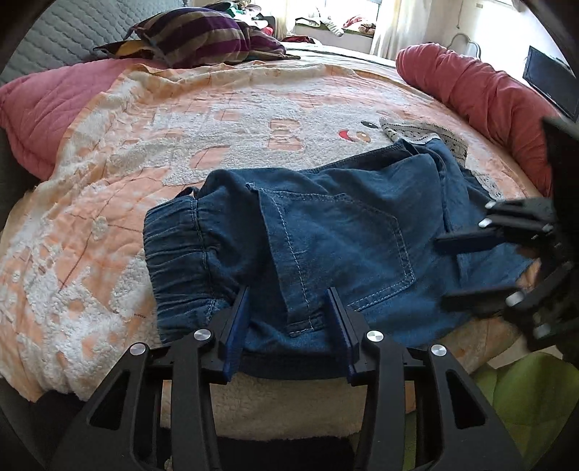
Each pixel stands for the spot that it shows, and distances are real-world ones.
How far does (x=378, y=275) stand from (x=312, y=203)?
0.241ft

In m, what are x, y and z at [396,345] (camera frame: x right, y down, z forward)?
(0.039, 0.038, 0.067)

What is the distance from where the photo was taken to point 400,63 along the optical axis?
639 millimetres

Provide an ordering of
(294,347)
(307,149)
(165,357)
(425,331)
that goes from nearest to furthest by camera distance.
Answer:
(165,357), (294,347), (425,331), (307,149)

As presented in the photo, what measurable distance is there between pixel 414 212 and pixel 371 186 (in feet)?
0.144

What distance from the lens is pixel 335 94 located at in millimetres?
420

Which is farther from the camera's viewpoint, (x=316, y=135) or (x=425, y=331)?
(x=316, y=135)

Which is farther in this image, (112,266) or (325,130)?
(325,130)

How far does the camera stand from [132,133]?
28.1 centimetres

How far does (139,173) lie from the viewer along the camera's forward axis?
0.223 metres

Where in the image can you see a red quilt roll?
(481,90)

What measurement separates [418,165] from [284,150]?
15.7cm

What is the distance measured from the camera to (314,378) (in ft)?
0.355

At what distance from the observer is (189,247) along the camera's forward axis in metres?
0.115

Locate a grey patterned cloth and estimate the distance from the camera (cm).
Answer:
(419, 131), 31.0 cm

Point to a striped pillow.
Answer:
(207, 36)

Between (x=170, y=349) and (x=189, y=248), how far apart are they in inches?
2.41

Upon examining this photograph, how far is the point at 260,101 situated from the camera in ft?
1.202

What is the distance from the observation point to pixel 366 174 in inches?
7.58

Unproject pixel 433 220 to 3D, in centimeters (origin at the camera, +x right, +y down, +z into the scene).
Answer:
(12.6, -1.6, 16.2)
